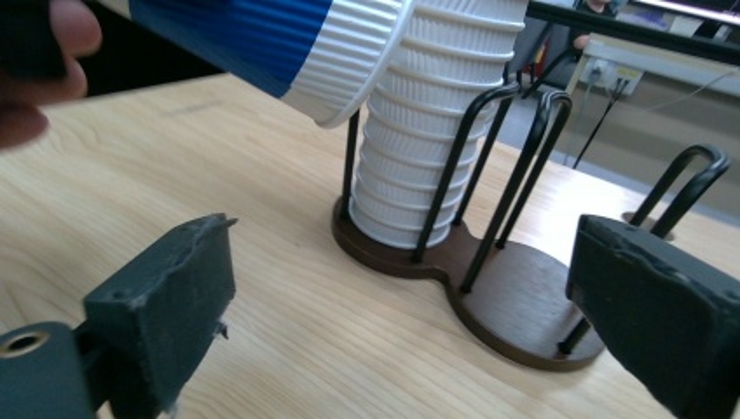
[request] what depth is the point at x=301, y=70 at
Answer in a sentence.
[reply] The camera is separated from the point at x=301, y=70 by 12.5 centimetres.
[request] Give me the depth of the point at x=20, y=247. Answer in a sentence.
[reply] As far as I can tell, the point at x=20, y=247 is 22.2 centimetres from the camera.
[request] What's the z-distance of the point at x=60, y=60 from the camera? Answer in a sentence.
[reply] The camera's distance to the point at x=60, y=60 comes out to 14.3 centimetres.
[request] dist the point at x=210, y=240 to the point at x=301, y=70? Answer in a sentence.
[reply] The vector from the point at x=210, y=240 to the point at x=301, y=70 has a length of 6.9 centimetres.
[request] Give the depth of the point at x=210, y=240 relative to the camera. Answer in a sentence.
[reply] The range from the camera to the point at x=210, y=240 is 8.1 centimetres.
